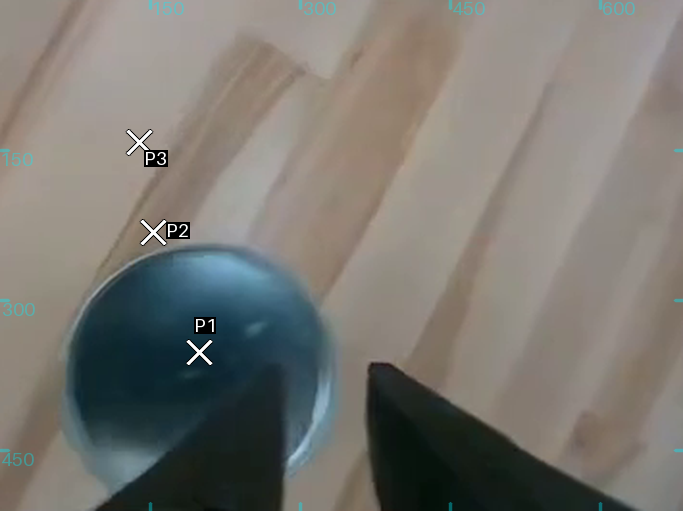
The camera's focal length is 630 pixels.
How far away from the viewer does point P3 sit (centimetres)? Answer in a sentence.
Along the camera's viewing axis, point P3 is 23.6 centimeters out.
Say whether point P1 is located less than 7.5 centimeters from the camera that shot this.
no
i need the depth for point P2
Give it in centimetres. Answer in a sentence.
Point P2 is at a depth of 23.8 centimeters.
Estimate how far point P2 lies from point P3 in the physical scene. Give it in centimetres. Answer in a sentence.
The distance separating point P3 and point P2 is roughly 3.5 centimeters.
